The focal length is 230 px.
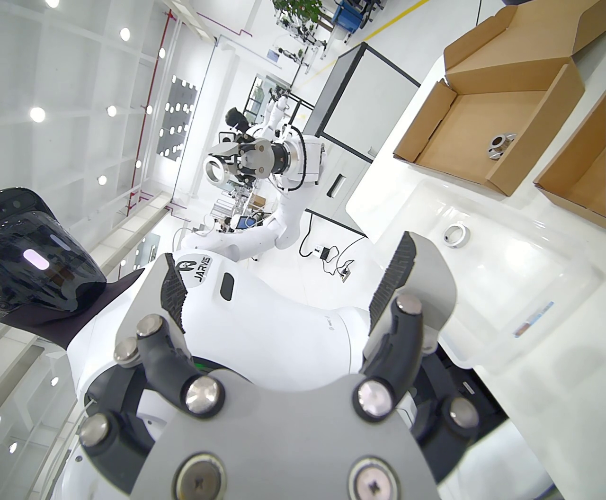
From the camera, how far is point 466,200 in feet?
1.47

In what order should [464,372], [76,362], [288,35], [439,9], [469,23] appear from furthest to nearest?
1. [288,35]
2. [439,9]
3. [469,23]
4. [464,372]
5. [76,362]

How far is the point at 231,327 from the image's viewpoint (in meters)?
0.35

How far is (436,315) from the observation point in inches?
3.16

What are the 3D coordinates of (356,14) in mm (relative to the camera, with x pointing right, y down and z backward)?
(1116, -3742, -3410)

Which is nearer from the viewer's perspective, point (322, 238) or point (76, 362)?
point (76, 362)

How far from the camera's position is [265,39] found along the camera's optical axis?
476.8 cm

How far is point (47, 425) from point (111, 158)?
522.3cm

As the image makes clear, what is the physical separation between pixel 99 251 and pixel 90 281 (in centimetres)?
654.9

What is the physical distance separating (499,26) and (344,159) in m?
0.64

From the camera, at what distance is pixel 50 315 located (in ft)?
1.11

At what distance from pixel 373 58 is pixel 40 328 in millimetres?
1256

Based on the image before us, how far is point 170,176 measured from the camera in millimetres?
6140

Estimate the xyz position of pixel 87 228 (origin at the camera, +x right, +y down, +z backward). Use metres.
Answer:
(-4.658, -0.362, -5.191)

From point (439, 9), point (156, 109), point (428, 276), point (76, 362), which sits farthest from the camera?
point (156, 109)

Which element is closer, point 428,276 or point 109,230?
point 428,276

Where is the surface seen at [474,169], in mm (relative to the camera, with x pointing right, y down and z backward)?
(390, -158, -450)

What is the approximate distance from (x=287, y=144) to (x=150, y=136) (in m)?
6.83

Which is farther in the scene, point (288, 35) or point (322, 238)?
point (288, 35)

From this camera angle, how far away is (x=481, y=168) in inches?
17.15

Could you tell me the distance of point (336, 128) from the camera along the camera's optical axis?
97.3cm

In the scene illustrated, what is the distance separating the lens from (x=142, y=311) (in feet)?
0.28

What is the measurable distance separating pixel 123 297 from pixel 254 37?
6.42m
